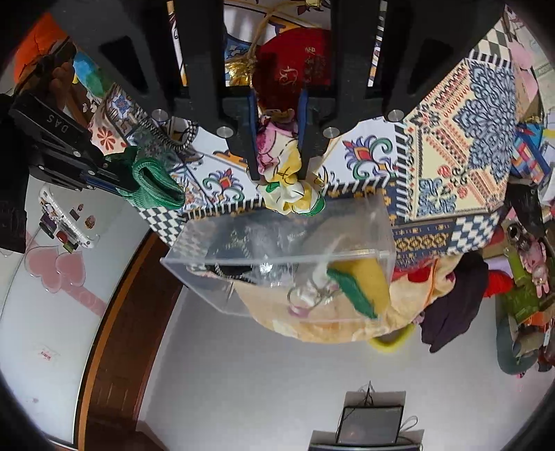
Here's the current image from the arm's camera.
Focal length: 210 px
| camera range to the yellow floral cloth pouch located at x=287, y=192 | 11.8 cm. |
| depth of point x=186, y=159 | 20.4 cm. |
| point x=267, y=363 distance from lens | 141.1 cm. |
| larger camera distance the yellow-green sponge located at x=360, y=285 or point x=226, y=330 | Point x=226, y=330. |
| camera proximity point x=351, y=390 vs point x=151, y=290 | Point x=351, y=390. |
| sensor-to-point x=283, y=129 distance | 8.4 cm. |
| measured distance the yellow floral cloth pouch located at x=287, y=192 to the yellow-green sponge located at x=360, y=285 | 9.9 cm. |
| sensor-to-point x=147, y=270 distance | 185.0 cm. |
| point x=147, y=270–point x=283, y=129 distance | 225.7 cm. |
